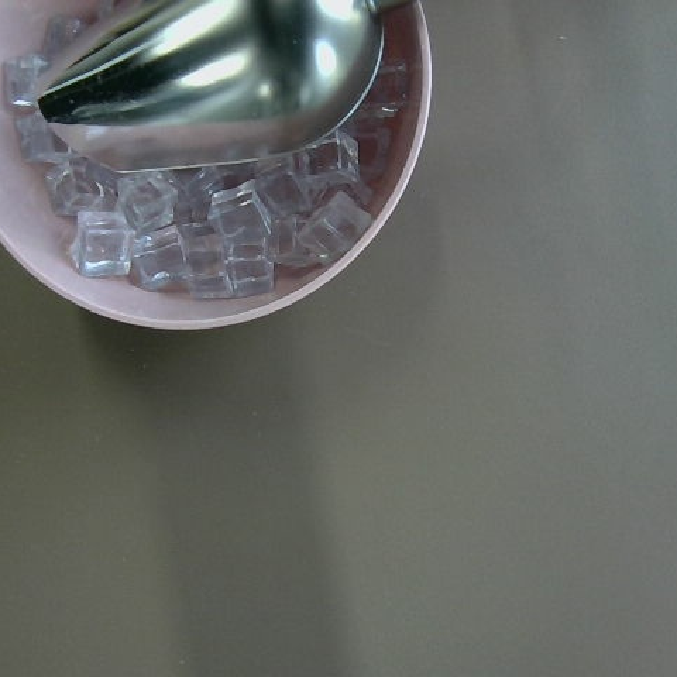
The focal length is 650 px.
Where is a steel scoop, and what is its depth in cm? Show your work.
Pixel: (175, 83)
Endpoints: (41, 85), (370, 85)
Span in the image = 370 - 41 = 329 px
Physical span ≈ 14.8 cm
Depth = focal length × physical span / span in the image = 650 × 14.8 / 329 = 29.2 cm
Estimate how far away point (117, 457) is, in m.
0.368
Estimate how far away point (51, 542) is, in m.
0.370
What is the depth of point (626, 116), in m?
0.352
